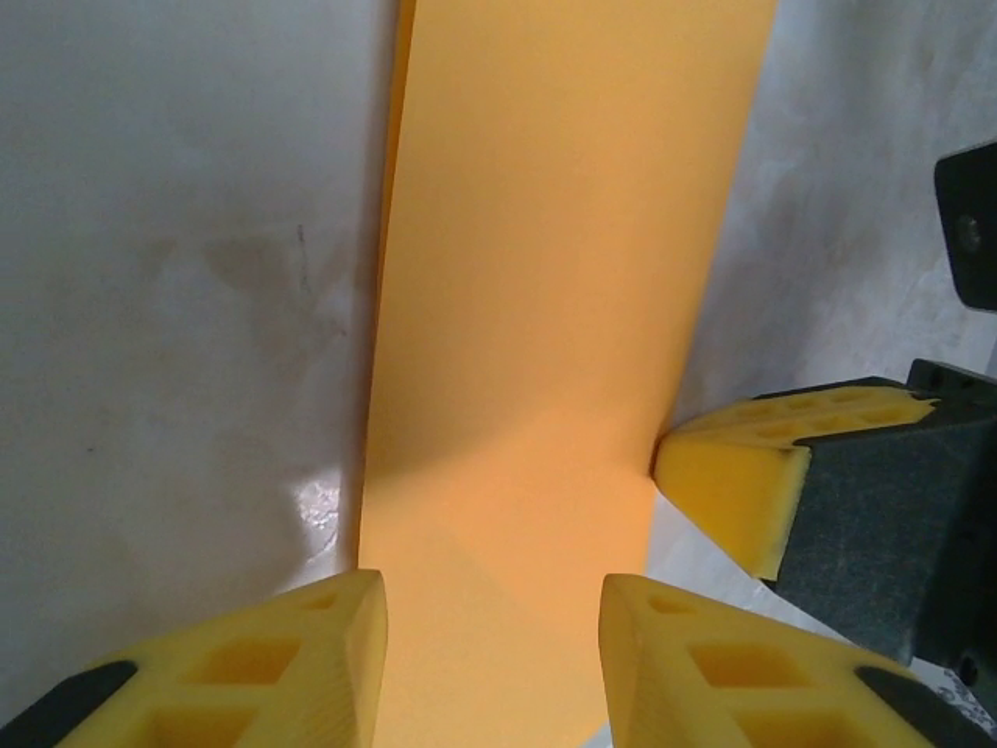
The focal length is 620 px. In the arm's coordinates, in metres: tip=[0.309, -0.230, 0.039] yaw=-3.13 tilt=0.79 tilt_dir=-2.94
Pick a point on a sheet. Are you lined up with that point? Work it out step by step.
Sheet: at (561, 281)
Spot straight below the gripper: (397, 538)
Gap right in the picture ≈ 0.040 m
Gap up in the picture ≈ 0.043 m
Picture right, in the arm's axes = (cos(yaw), sin(yaw)) = (cos(-3.13), sin(-3.13)) = (-1.000, -0.012)
Picture up, in the arm's axes = (-sin(yaw), cos(yaw)) = (0.012, -1.000)
Move = gap right × picture right + gap up × picture up = 0.040 × (-1.000, -0.012) + 0.043 × (0.012, -1.000) = (-0.039, -0.043) m
New position = tip + move = (0.309, -0.230) + (-0.039, -0.043) = (0.270, -0.273) m
Length of the move = √((-0.039)² + (-0.043)²) = 0.058 m
Lined up (within 0.02 m)? 0.058 ≥ 0.02, so no
